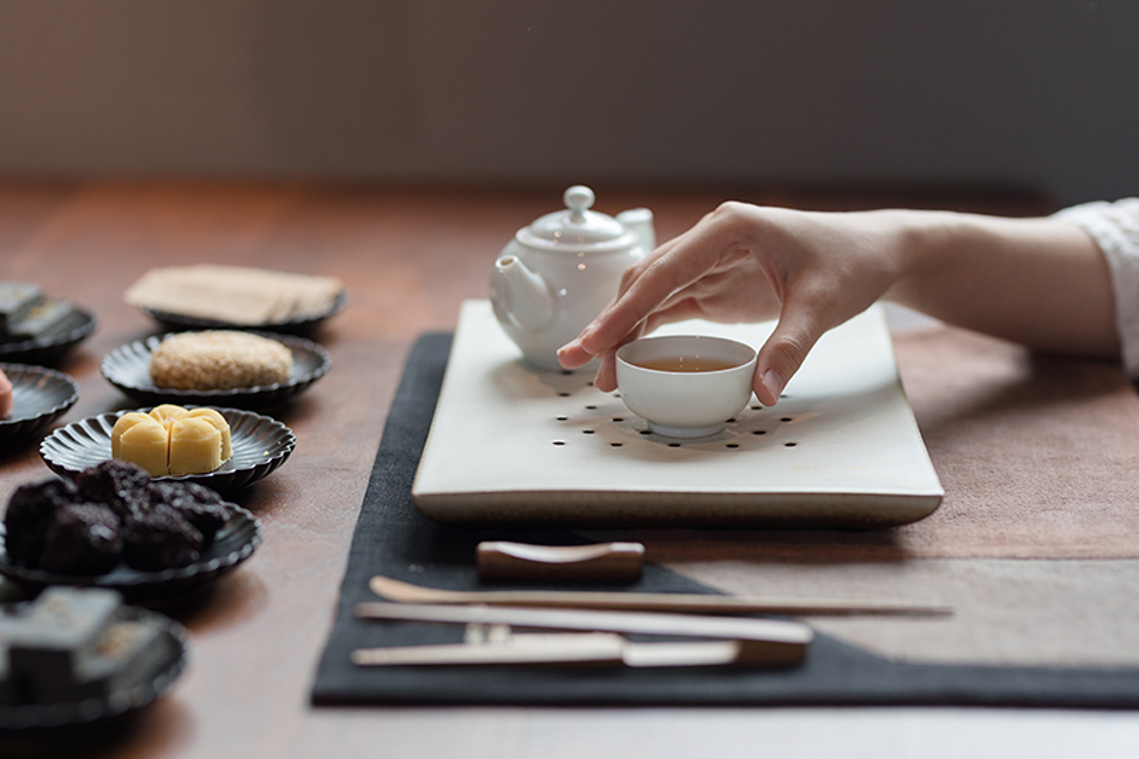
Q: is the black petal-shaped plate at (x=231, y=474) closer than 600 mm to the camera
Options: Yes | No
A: No
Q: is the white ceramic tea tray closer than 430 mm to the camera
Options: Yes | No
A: No
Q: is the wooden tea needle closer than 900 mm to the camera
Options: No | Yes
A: Yes
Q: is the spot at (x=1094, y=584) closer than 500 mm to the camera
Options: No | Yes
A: No
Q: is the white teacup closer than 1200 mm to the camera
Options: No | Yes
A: Yes
